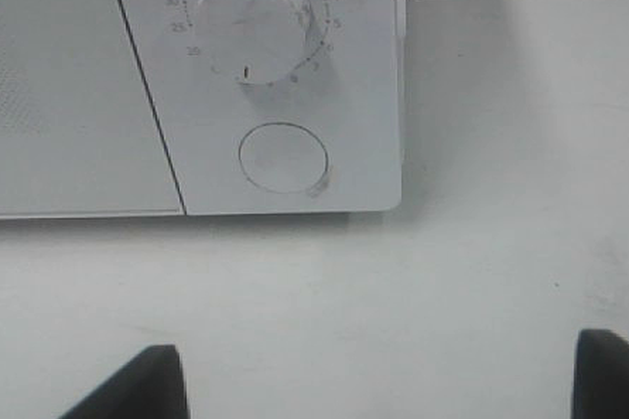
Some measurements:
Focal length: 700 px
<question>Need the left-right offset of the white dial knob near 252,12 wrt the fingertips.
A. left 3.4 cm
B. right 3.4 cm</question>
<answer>A</answer>
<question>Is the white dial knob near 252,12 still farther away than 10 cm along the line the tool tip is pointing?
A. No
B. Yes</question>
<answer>B</answer>
